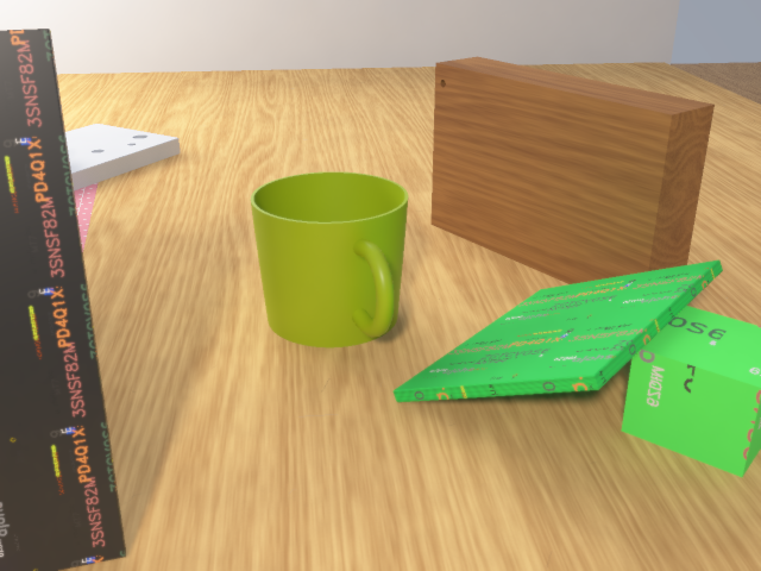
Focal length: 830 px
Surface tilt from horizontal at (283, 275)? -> 86 degrees
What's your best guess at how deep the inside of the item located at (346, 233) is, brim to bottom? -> 0.075 meters
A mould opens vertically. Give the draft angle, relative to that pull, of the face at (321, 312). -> 4 degrees
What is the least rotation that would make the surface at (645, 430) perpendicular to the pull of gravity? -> 90 degrees
